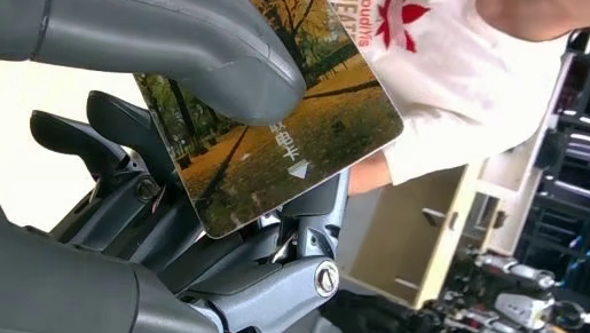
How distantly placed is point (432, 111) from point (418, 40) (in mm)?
129

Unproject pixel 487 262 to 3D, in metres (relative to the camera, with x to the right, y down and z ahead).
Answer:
(1.641, 0.822, 4.213)

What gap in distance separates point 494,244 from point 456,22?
430.8 cm

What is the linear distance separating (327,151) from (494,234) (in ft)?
16.25

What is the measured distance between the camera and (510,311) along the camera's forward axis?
3979mm

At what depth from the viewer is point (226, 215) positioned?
12.8 centimetres

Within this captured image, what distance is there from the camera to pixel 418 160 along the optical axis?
840 mm

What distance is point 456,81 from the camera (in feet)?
2.68

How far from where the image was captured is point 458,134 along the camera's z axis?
821 mm

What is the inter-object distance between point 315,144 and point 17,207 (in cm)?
38.6

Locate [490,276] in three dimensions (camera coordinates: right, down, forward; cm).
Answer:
(164.4, 92.5, 414.5)

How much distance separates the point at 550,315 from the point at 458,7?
13.023ft

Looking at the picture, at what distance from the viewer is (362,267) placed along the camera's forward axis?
2942 millimetres

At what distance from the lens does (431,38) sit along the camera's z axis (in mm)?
841

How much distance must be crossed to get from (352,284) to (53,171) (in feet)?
8.09

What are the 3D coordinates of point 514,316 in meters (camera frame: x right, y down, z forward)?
(1.764, 1.206, 3.953)

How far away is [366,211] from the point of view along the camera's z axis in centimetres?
321.1

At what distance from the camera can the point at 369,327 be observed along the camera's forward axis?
2.00m
